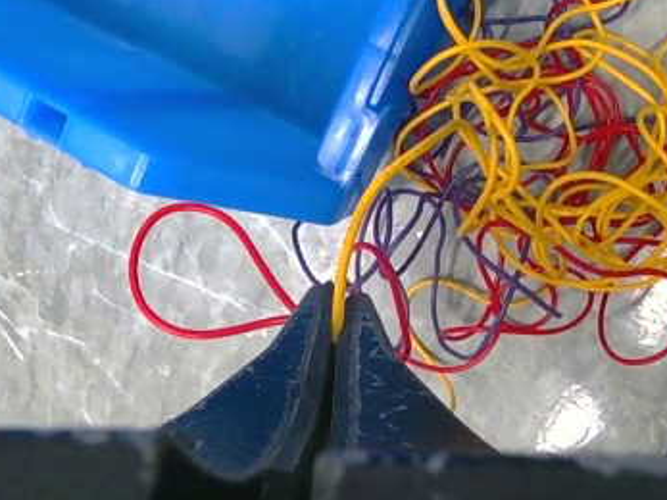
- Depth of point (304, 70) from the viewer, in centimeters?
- 28.4 centimeters
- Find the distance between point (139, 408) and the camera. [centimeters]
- 33.6 centimeters
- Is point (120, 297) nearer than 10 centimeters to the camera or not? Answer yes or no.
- no
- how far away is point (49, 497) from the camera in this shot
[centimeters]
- 3.4 centimeters
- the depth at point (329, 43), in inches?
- 11.0 inches
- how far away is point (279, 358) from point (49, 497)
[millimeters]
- 72 millimeters
